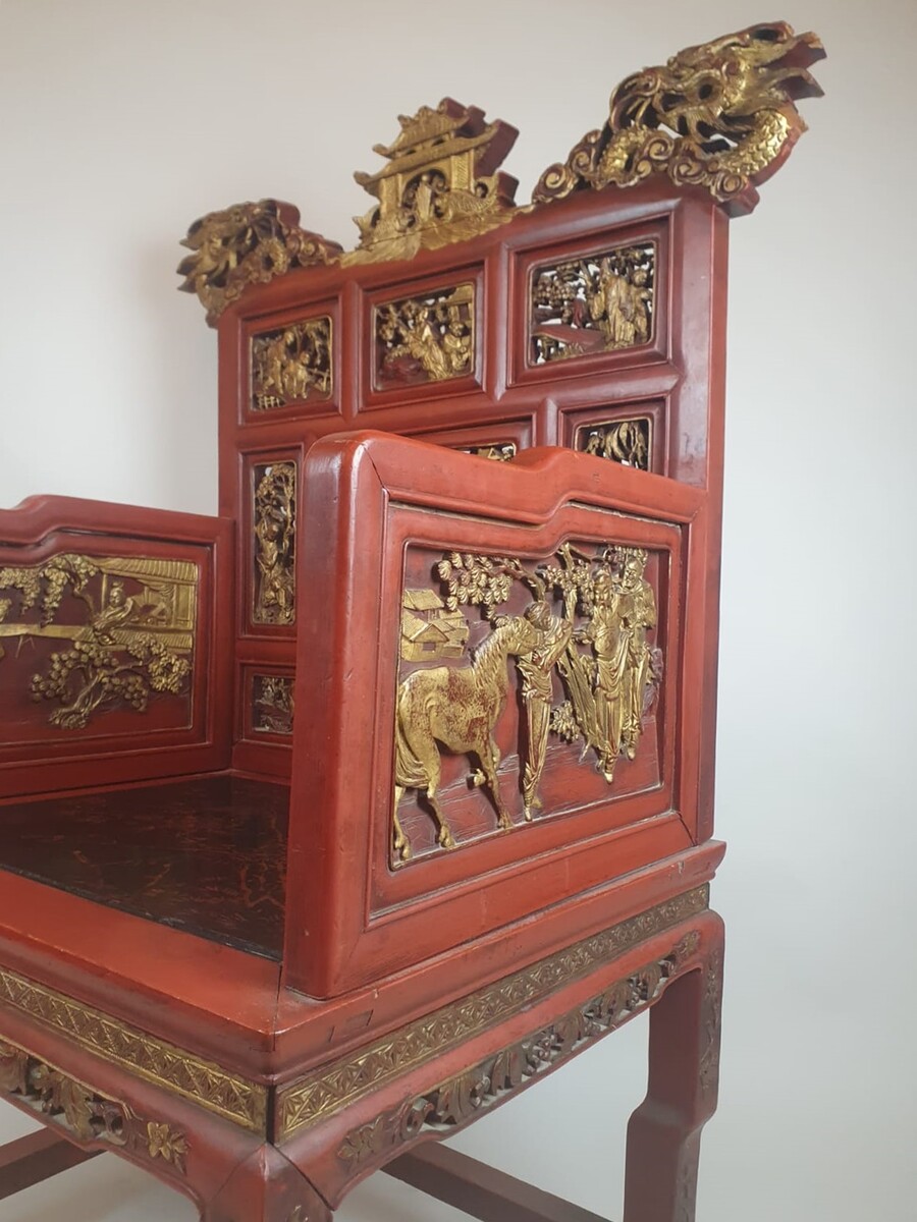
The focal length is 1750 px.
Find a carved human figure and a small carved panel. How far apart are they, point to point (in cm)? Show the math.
Carved human figure: pixel (538, 691), depth ≈ 110.3 cm
Small carved panel: pixel (522, 688), depth ≈ 109.5 cm
Gap across the image ≈ 1.1 cm
Depth gap = 110.3 - 109.5 = 0.8 cm
Straight-line distance = sqrt(gap across the image^2 + depth gap^2) = sqrt(1.1^2 + 0.8^2) = 1.4 cm
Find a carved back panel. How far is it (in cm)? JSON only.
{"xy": [490, 310], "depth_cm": 141.5}
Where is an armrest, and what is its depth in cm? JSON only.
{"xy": [487, 692], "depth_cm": 105.0}
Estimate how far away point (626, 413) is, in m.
1.320
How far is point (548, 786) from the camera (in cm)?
112.4
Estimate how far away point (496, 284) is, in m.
1.405
